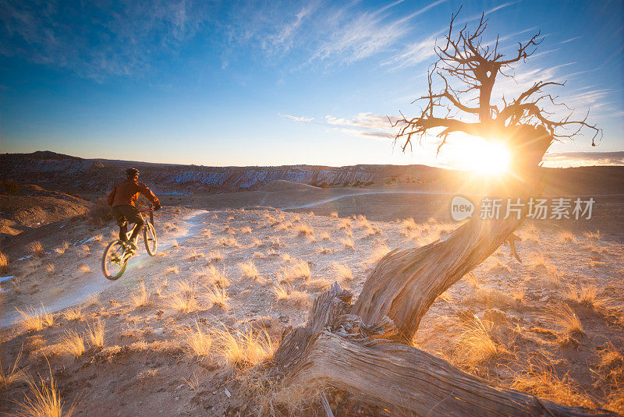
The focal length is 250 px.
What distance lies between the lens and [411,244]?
970 centimetres

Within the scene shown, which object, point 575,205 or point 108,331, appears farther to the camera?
point 575,205

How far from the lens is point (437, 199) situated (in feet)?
108

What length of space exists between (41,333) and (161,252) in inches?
211

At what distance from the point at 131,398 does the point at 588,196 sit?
51818 millimetres

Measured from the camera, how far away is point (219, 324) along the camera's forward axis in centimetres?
456

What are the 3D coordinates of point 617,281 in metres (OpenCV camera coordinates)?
(6.72, 1.61, 5.51)

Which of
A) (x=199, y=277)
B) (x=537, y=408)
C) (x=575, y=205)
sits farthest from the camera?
(x=575, y=205)

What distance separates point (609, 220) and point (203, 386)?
967 inches

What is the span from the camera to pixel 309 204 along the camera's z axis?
137 feet

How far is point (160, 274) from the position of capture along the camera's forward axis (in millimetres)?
7734

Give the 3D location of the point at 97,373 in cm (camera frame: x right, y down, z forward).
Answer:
(-277, 214, 324)

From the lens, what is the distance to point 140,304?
5.51 m

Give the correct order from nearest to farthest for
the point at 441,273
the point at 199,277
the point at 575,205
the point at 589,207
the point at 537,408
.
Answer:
the point at 537,408
the point at 441,273
the point at 199,277
the point at 589,207
the point at 575,205

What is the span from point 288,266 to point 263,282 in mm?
1532

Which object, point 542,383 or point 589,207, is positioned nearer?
point 542,383

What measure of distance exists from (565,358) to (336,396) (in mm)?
2955

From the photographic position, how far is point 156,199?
292 inches

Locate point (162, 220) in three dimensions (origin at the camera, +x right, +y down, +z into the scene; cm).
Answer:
(-1036, 81, 1738)

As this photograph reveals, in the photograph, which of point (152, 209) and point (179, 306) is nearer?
point (179, 306)

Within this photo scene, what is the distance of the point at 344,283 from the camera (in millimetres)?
6270

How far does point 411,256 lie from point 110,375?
4315mm

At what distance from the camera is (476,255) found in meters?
3.31
